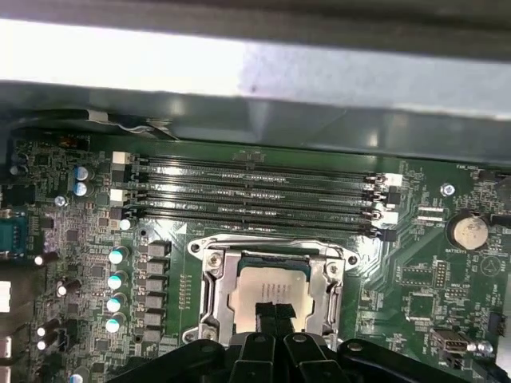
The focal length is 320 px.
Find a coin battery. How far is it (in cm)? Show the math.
Pixel: (467, 231)
Endpoints: (452, 233), (489, 233)
Size in the image = 489 - 452 = 37 px
Physical size ≈ 2.2 cm
Distance = focal length × physical size / size in the image = 320 × 2.2 / 37 = 19.0 cm
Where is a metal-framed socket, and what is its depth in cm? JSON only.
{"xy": [209, 279], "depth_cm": 18.8}
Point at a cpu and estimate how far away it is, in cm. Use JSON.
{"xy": [262, 288], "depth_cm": 18.5}
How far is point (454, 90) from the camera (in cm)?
3.7
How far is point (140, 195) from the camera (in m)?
0.184
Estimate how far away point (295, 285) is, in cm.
18.5
